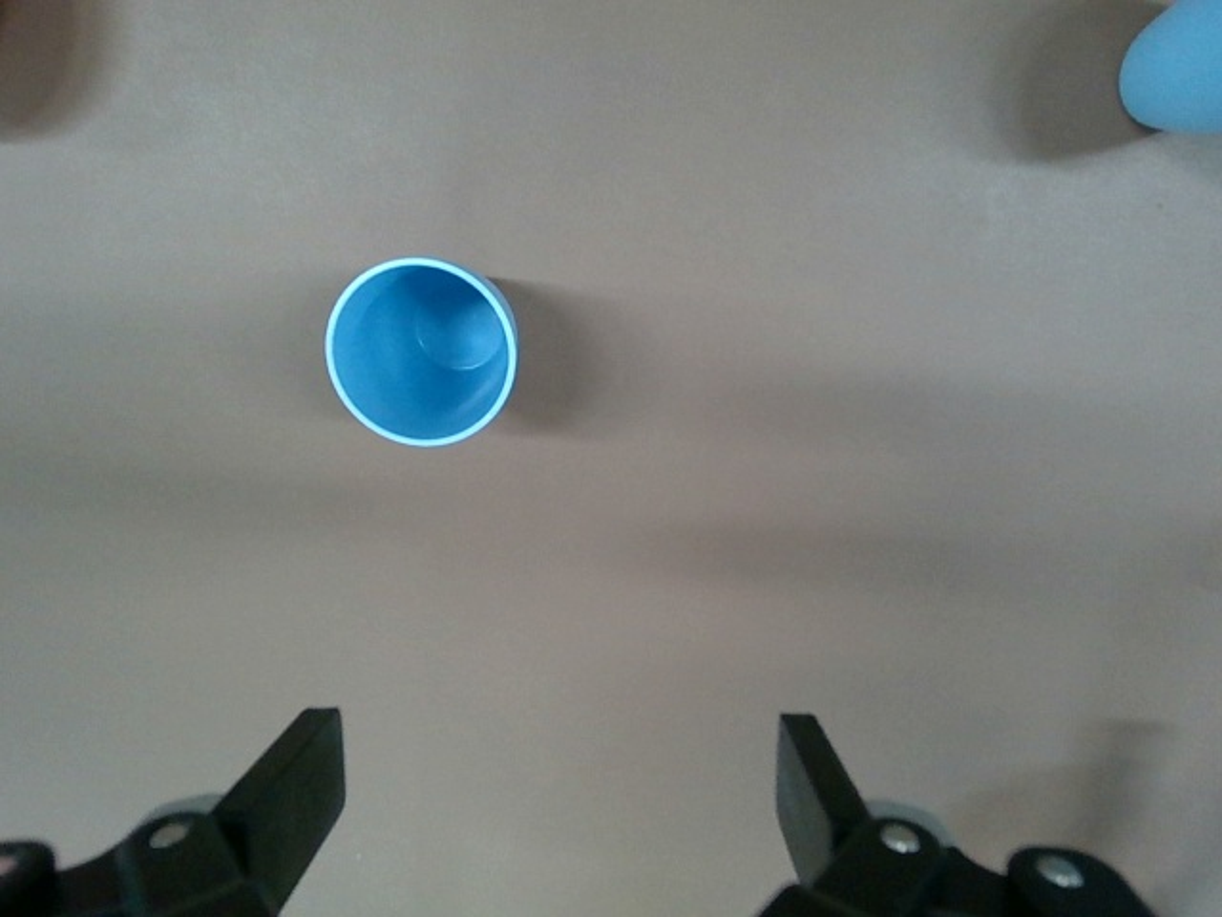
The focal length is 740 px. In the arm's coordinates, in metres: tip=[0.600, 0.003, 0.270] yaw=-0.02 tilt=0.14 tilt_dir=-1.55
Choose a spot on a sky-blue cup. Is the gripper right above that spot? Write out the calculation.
Sky-blue cup: pixel (422, 335)
Spot straight below the gripper: (589, 442)
Offset right in the picture ~ -0.091 m
Offset up in the picture ~ 0.063 m
Picture right, in the arm's axes = (cos(yaw), sin(yaw)) = (cos(-0.02), sin(-0.02)) = (1.000, -0.020)
Picture up, in the arm's axes = (-sin(yaw), cos(yaw)) = (0.020, 1.000)
Move = offset right * picture right + offset up * picture up = -0.091 * (1.000, -0.020) + 0.063 * (0.020, 1.000) = (-0.090, 0.065) m
Target = tip + move = (0.600, 0.003) + (-0.090, 0.065) = (0.510, 0.068) m
Distance to move = sqrt((-0.090)**2 + 0.065**2) = 0.111 m
Lined up (within 0.02 m)? 0.111 >= 0.02, so no
